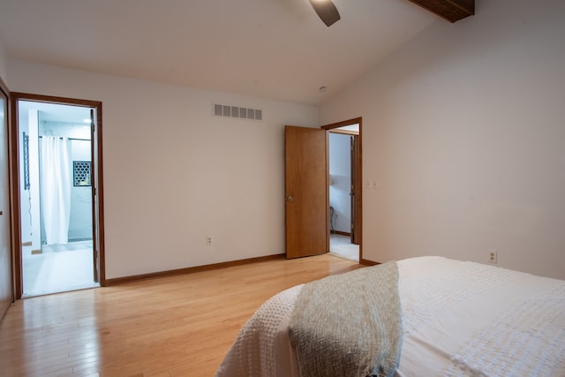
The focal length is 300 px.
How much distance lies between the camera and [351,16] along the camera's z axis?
301cm

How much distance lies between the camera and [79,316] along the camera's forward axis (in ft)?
8.59

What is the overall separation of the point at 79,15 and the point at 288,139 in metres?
2.75

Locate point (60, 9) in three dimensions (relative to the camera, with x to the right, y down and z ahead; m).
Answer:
(-1.81, -1.46, 2.45)

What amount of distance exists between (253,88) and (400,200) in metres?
2.41

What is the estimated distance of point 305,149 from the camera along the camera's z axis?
4.62 m

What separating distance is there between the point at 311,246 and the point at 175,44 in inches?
129

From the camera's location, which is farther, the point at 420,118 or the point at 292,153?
the point at 292,153

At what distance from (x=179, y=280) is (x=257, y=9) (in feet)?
9.89

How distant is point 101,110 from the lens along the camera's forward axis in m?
3.35

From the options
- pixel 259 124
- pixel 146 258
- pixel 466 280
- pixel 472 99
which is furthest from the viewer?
pixel 259 124

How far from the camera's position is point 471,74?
296cm

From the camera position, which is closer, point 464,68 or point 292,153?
point 464,68

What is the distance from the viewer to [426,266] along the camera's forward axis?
172 cm

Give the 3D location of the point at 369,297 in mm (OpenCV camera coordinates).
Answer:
(348, 435, 1207)

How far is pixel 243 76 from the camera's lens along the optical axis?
3801 mm

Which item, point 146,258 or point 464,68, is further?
point 146,258

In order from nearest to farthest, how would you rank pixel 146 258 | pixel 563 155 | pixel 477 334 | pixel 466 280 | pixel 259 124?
1. pixel 477 334
2. pixel 466 280
3. pixel 563 155
4. pixel 146 258
5. pixel 259 124

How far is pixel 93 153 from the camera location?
11.4 feet

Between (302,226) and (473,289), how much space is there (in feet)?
10.9

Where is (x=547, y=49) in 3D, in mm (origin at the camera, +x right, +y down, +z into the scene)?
(2198, -1148, 2498)

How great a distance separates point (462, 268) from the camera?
5.44 ft

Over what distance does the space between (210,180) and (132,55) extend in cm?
166
